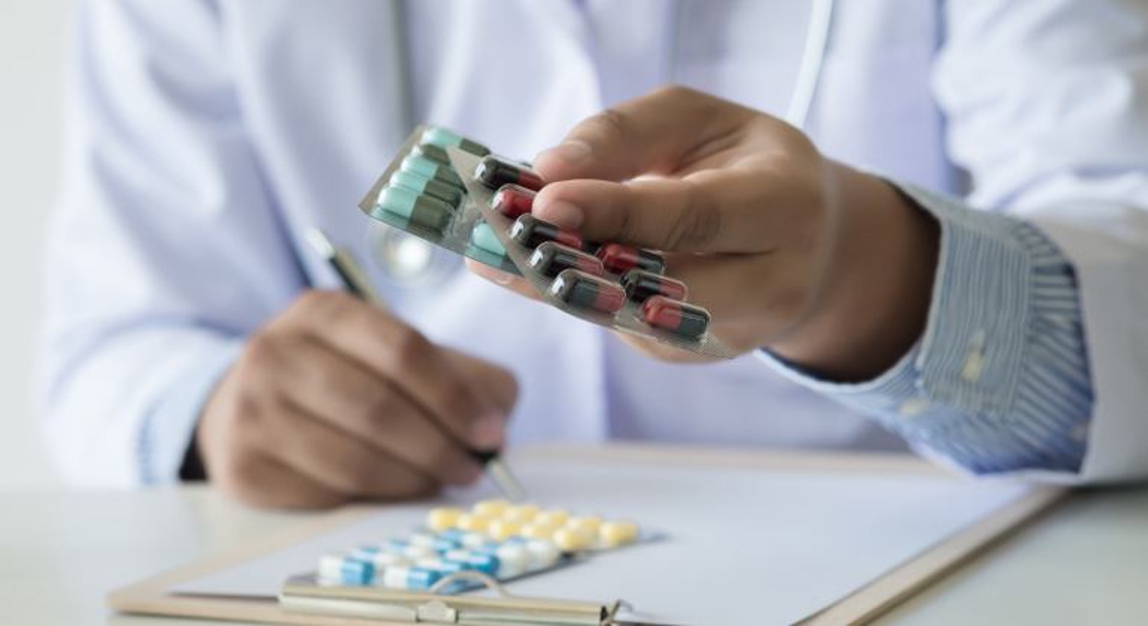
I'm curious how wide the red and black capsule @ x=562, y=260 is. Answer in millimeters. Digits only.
7
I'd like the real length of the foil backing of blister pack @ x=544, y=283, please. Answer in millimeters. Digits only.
86
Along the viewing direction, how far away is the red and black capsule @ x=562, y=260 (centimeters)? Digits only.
33.9
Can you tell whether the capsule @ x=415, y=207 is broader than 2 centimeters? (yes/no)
No
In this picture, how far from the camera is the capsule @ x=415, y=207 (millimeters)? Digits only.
353
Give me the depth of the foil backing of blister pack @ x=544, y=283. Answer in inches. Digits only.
13.3
